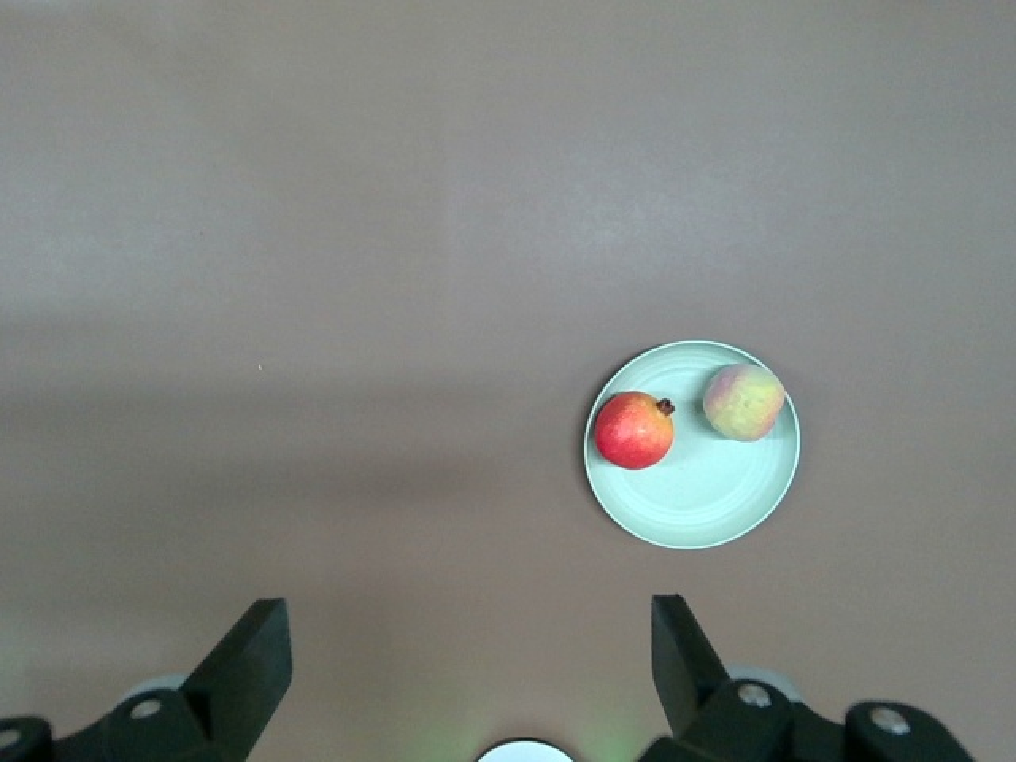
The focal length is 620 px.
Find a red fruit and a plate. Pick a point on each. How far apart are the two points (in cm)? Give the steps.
Red fruit: pixel (632, 432), depth ≈ 60.0 cm
Plate: pixel (715, 488), depth ≈ 66.7 cm
Gap across the image ≈ 12.3 cm
Depth gap = 66.7 - 60.0 = 6.7 cm
Total distance = √(gap across the image² + depth gap²) = √(12.3² + 6.7²) = 14.0 cm
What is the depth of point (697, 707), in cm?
11.2
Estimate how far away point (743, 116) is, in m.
0.61
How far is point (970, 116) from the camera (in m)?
0.61
